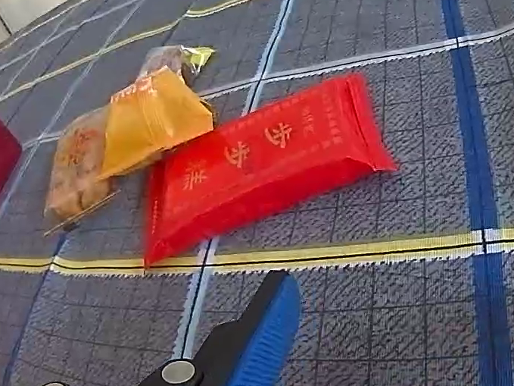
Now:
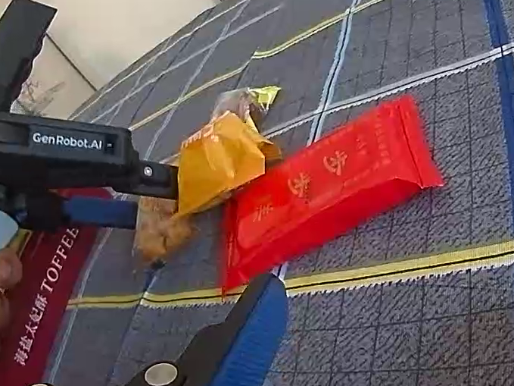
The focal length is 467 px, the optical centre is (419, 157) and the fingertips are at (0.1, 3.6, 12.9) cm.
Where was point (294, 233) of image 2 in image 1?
[229, 205]
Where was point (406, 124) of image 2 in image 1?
[356, 103]
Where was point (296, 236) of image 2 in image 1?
[230, 209]
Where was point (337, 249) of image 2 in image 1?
[276, 227]
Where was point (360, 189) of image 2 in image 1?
[308, 166]
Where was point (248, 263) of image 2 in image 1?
[175, 234]
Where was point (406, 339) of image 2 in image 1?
[356, 327]
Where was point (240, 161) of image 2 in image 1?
[181, 121]
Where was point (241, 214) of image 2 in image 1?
[169, 180]
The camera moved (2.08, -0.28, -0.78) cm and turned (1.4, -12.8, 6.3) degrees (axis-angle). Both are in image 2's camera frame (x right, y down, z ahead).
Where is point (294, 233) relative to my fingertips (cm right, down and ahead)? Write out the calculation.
In image 1: (229, 205)
Lens distortion: too large to triangulate
Estimated depth ≈ 18.3 cm
Right of the camera ≈ -5.1 cm
Down from the camera ≈ 3.1 cm
From the fingertips = (right, down, depth) − fingertips = (-5.1, 3.1, 18.3) − (0.1, 3.6, 12.9) = (-5.2, -0.5, 5.4) cm
Between the fingers? no
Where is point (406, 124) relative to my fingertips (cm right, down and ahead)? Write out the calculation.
In image 1: (356, 103)
Lens distortion: small
Corrected for the turn = (356, 103) rotated by (-1.4, 12.8, -6.3) degrees = (456, 116)
Disparity in x = 456 − 406 = 50 px
Pixels from centre = 456 − 419 = 37 px
Depth = (focal length × move right − pixels from centre × move ahead) / disparity = (467 × 2.08 − 37 × (-0.78)) / 50 = (971.36 − (-28.86)) / 50 = 1000.22 / 50 = 20.0 cm
Right of the camera = (x − centre x) × depth / focal length = (406 − 419) × 20.0 / 467 = -0.6 cm
Down from the camera = (y − centre y) × depth / focal length = (124 − 157) × 20.0 / 467 = -1.4 cm
From the fingertips = (right, down, depth) − fingertips = (-0.6, -1.4, 20.0) − (0.1, 3.6, 12.9) = (-0.7, -5.0, 7.1) cm
Between the fingers? no
